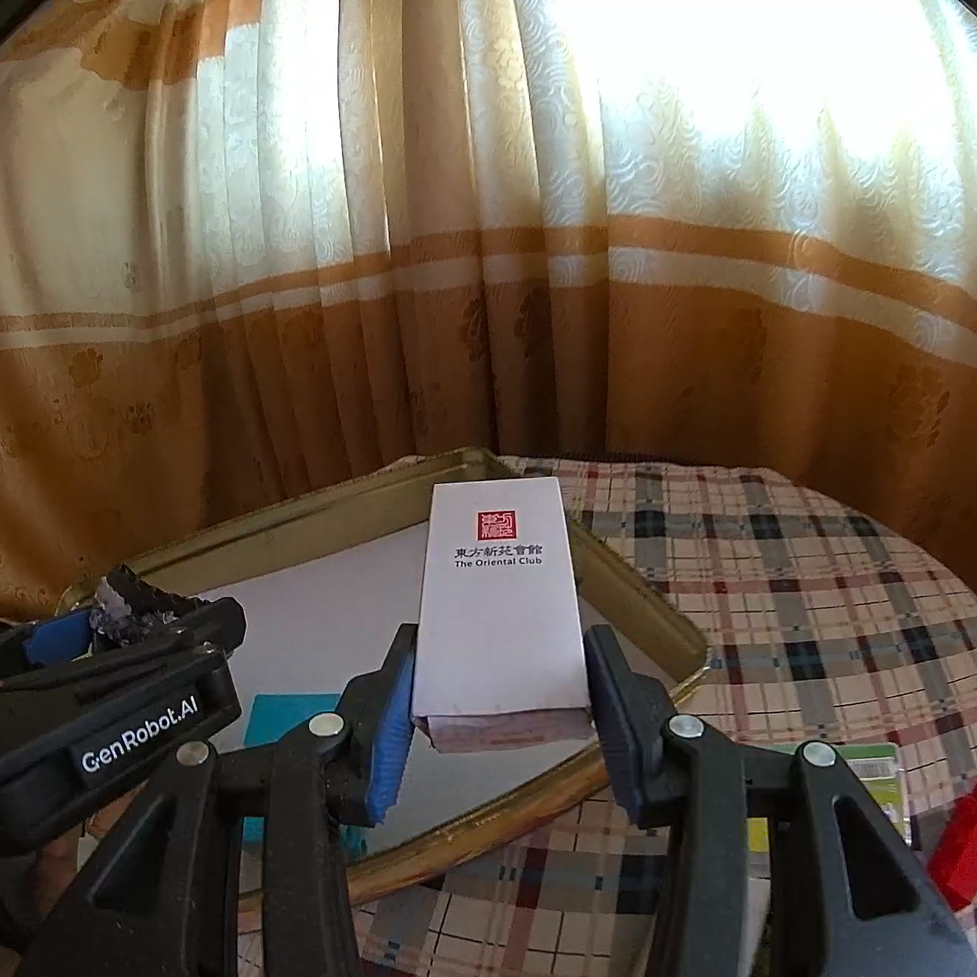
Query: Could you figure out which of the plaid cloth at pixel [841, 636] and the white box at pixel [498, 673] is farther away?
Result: the plaid cloth
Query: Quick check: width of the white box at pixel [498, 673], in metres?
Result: 0.039 metres
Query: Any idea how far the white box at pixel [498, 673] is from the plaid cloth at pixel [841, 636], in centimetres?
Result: 21.0 centimetres
